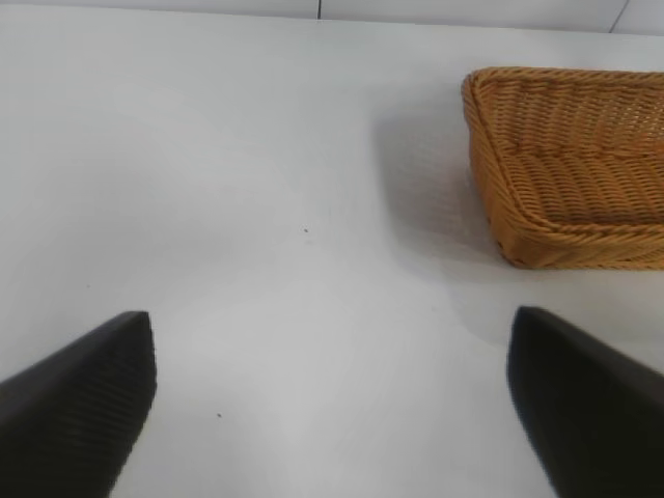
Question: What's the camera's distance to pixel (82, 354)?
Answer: Roughly 96 millimeters

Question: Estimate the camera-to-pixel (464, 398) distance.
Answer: Roughly 382 millimeters

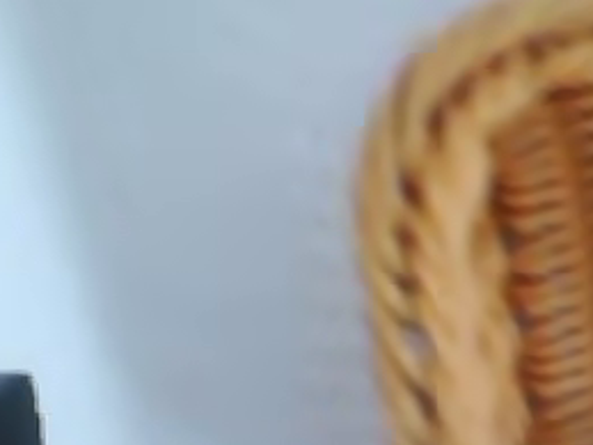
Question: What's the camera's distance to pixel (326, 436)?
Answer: Roughly 296 millimeters

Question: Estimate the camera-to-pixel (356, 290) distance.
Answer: Roughly 286 millimeters

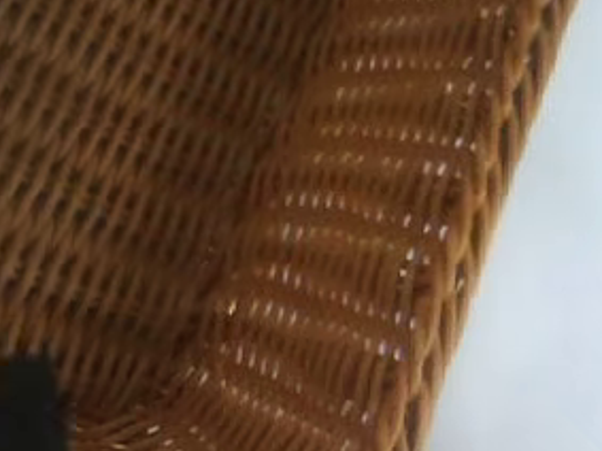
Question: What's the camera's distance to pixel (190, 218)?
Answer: Roughly 305 millimeters

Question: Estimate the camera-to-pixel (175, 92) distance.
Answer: Roughly 301 millimeters

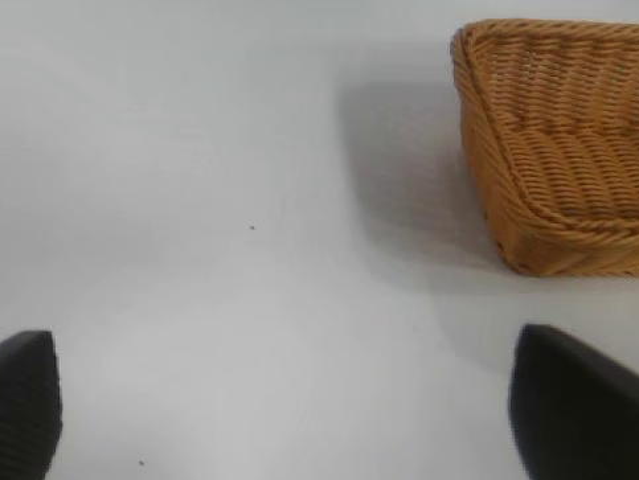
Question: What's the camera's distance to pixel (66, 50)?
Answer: Roughly 543 millimeters

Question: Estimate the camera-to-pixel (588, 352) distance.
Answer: Roughly 110 millimeters

